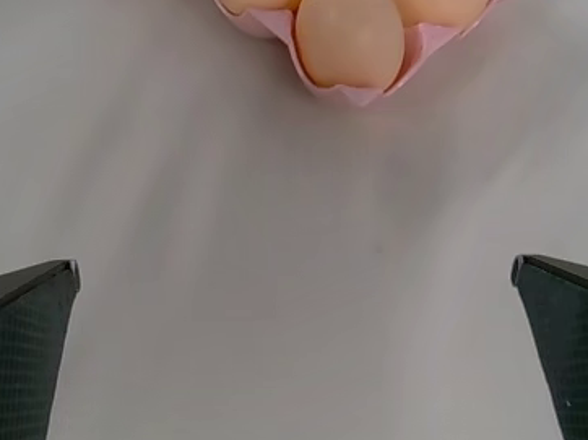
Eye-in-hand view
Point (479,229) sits 234 mm from the camera.
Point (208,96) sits 253 mm from the camera.
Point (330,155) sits 245 mm from the camera.
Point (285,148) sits 244 mm from the camera.
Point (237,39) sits 270 mm from the camera.
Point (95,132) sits 237 mm from the camera.
